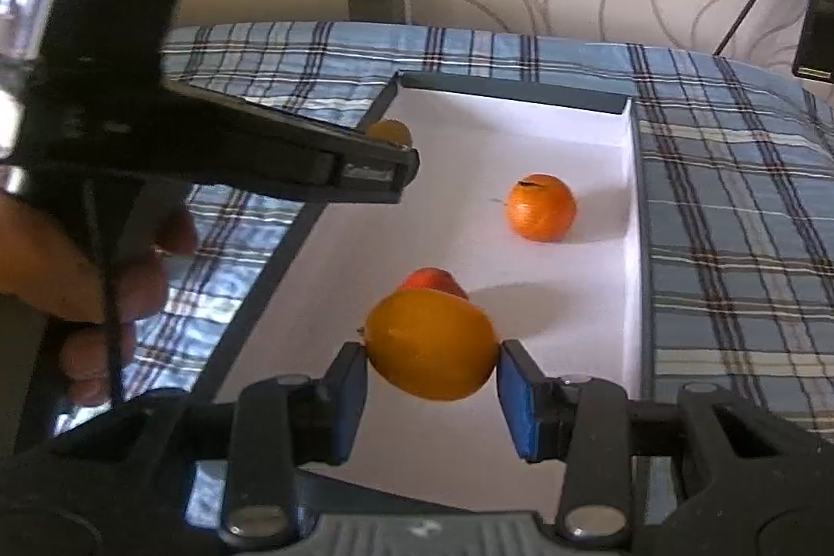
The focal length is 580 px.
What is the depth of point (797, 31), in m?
0.57
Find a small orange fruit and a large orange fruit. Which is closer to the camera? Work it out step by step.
Small orange fruit: pixel (541, 208), depth ~ 30.4 cm
Large orange fruit: pixel (429, 341), depth ~ 13.4 cm
Depths: 13.4 < 30.4
Answer: large orange fruit
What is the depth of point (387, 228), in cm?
33.3
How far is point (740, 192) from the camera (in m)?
0.35
